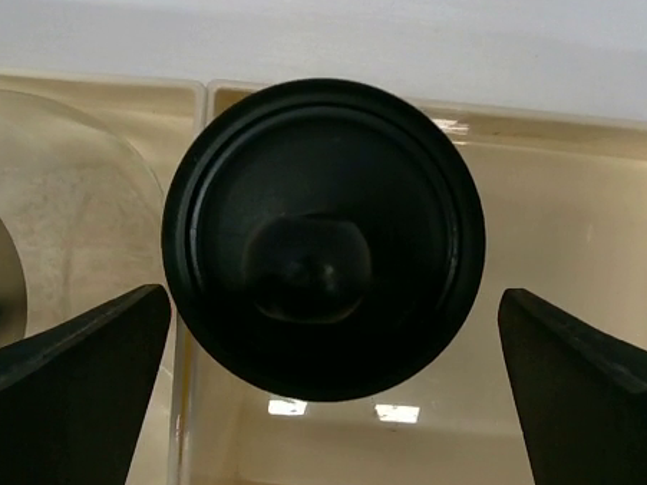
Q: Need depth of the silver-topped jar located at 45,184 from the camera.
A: 0.220 m.
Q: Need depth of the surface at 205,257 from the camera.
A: 0.109 m.
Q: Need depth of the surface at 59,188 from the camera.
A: 0.219 m.
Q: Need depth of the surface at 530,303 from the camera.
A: 0.125 m.
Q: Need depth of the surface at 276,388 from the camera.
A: 0.109 m.
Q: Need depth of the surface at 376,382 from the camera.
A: 0.108 m.
